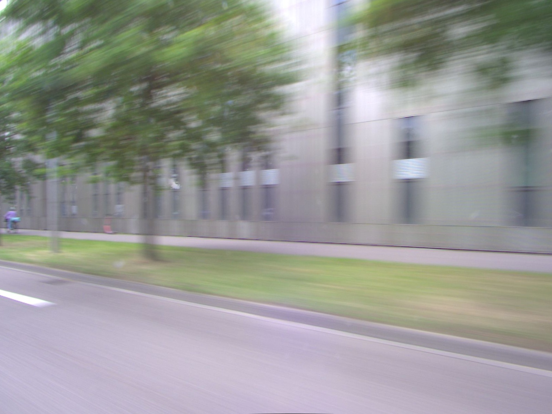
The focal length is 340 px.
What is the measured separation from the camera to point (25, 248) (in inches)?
512

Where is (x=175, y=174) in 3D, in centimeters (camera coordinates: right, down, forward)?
(-558, -174, 1911)

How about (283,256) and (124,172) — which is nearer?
(283,256)

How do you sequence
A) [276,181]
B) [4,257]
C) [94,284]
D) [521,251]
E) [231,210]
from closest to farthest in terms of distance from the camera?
[94,284] → [521,251] → [4,257] → [276,181] → [231,210]

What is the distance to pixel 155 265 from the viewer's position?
8.53 meters

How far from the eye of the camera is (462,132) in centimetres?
1085

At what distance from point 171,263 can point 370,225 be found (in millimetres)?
7279

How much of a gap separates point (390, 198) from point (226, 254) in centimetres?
615

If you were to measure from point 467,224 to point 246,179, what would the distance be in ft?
31.2

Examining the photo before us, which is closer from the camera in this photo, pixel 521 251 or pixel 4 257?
pixel 521 251

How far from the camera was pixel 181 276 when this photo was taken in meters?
7.21

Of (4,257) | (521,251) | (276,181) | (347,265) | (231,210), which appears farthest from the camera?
(231,210)

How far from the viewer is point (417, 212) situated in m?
11.7

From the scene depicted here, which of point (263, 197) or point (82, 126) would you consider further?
point (263, 197)

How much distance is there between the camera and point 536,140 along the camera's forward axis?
997 cm

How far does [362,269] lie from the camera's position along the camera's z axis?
8.02 meters

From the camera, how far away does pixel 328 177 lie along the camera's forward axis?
13.6 meters

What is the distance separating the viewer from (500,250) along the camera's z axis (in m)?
10.3

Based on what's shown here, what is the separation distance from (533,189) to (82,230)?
25392 millimetres

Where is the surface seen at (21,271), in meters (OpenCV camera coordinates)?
(-6.73, 1.66, 9.25)

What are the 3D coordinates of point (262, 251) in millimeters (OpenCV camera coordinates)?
(-469, 1485, 11756)

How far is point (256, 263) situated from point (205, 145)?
5542 millimetres

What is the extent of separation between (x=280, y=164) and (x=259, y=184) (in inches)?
55.9
